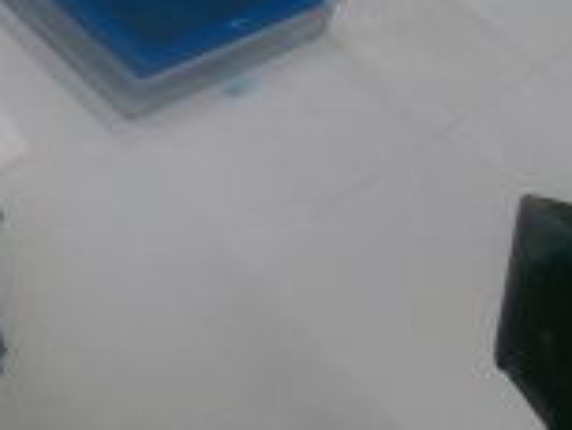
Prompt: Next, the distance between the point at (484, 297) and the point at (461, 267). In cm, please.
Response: around 1.0 centimeters

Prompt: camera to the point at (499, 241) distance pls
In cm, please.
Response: around 23.4 centimeters

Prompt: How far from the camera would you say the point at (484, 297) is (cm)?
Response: around 21.6 centimeters

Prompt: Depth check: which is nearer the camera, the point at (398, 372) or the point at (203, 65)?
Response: the point at (398, 372)

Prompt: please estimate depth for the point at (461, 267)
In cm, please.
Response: around 22.1 centimeters

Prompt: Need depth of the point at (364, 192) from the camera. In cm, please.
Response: around 22.7 centimeters

